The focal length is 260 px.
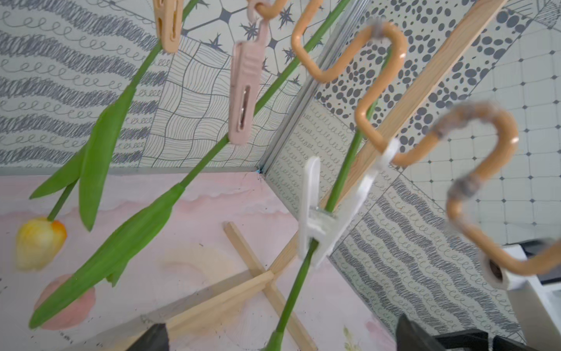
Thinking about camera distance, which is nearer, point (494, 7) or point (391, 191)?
point (494, 7)

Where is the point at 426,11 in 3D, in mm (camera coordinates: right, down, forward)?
(322, -335, 589)

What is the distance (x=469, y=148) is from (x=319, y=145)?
0.359 m

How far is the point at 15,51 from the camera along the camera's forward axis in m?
0.343

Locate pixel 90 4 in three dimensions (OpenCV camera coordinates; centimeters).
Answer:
(-25.3, -21.2, 36.2)

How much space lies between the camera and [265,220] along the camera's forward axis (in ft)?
2.107

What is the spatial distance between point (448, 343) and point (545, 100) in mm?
480

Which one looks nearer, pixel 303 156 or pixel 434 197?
pixel 434 197

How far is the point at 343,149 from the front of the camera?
2.361ft

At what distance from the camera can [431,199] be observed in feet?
1.913

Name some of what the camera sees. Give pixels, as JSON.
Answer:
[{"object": "yellow tulip", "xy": [39, 243]}, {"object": "white pin", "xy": [319, 221]}]

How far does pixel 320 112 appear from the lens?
76.1cm

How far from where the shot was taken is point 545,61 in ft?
1.529

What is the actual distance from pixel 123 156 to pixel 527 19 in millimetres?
799

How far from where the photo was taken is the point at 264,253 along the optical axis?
0.556 meters

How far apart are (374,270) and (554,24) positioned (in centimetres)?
56.9

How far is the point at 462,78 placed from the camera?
54.7 cm

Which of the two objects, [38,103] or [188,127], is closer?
[38,103]
